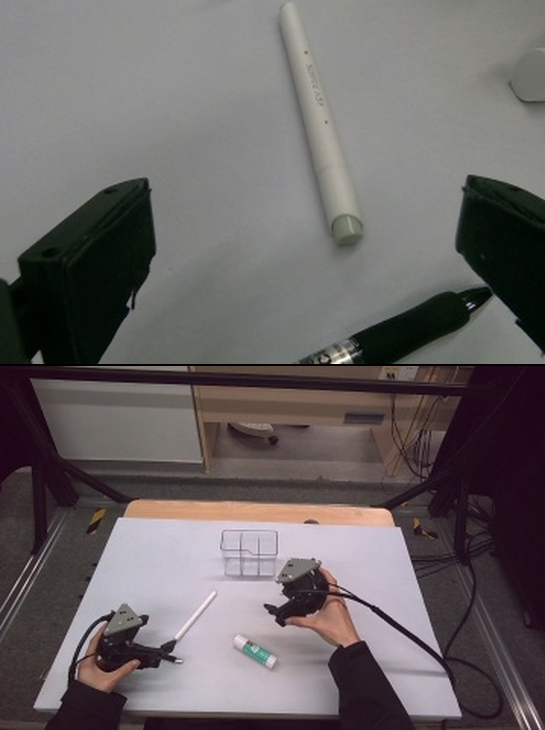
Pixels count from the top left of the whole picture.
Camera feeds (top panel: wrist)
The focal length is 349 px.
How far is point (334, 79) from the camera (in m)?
0.183
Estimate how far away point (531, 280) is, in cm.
6.9
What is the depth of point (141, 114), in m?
0.165
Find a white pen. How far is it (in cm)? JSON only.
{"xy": [322, 123], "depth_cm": 15.0}
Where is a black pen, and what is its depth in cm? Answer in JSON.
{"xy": [398, 332], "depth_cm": 10.7}
